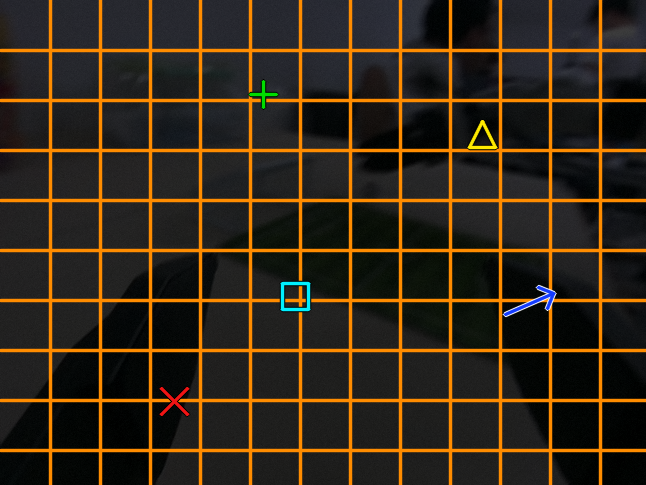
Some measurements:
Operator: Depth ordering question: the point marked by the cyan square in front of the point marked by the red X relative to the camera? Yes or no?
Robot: No.
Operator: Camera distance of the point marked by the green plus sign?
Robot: 72.1 cm.
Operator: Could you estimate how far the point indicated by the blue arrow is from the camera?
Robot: 7.4 cm.
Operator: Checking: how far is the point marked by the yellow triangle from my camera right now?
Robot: 41.4 cm.
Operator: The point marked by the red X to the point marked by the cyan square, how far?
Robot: 18.5 cm.
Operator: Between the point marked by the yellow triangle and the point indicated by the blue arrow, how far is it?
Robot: 38.2 cm.
